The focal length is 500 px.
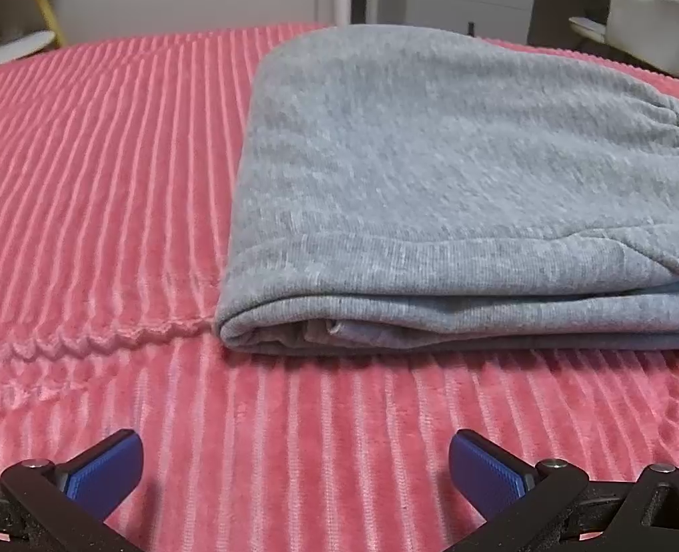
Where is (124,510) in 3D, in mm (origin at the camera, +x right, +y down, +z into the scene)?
(-73, 80, 147)

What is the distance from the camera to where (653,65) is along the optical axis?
1.21 metres

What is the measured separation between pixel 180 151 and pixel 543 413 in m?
0.27

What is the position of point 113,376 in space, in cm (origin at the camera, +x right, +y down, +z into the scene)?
(-9.4, 4.1, 18.9)

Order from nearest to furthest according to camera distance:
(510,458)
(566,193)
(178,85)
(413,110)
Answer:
(510,458) → (566,193) → (413,110) → (178,85)

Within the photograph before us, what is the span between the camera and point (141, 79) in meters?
0.41

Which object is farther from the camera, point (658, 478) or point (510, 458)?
point (510, 458)

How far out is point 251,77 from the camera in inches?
16.32

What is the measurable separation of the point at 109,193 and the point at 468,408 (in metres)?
0.24

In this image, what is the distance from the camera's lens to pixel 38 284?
0.729 ft

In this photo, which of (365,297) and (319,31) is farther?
(319,31)

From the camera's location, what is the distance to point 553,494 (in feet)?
0.27

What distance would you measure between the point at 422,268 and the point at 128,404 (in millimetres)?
124

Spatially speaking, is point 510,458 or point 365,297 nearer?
point 510,458

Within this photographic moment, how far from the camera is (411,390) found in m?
0.19

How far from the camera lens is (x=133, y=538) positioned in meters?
0.14

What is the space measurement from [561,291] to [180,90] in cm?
35.0

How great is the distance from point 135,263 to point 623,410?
0.24 metres

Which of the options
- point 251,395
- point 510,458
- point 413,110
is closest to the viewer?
point 510,458

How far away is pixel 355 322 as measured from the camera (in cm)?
18.2

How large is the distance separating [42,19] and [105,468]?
191.9cm

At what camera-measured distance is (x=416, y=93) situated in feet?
0.96

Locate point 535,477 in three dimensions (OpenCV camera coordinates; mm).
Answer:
(43, 42, 94)
